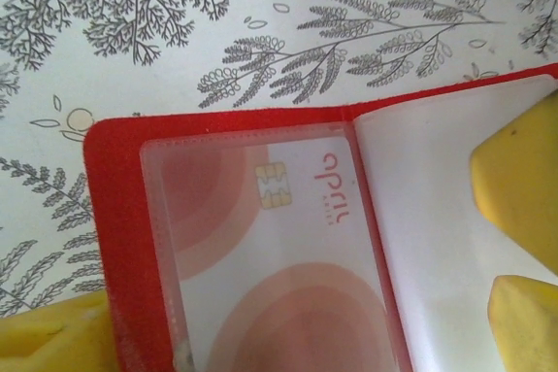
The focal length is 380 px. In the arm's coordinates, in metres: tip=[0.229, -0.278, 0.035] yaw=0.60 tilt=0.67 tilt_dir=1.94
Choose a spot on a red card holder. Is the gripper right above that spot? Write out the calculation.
Red card holder: at (105, 237)
Spot straight below the gripper: (319, 296)
Gap right in the image ≈ -0.048 m
Gap up in the image ≈ 0.016 m
Image right, in the arm's axes = (cos(yaw), sin(yaw)) = (cos(0.60), sin(0.60)) = (0.825, 0.565)
Image up, in the arm's axes = (-sin(yaw), cos(yaw)) = (-0.565, 0.825)
Move = gap right · image right + gap up · image up = -0.048 · (0.825, 0.565) + 0.016 · (-0.565, 0.825) = (-0.049, -0.014) m
New position = tip + move = (0.229, -0.278) + (-0.049, -0.014) = (0.180, -0.292) m
Distance to move = √((-0.049)² + (-0.014)²) = 0.051 m
Lined up (within 0.02 m)? 0.051 ≥ 0.02, so no
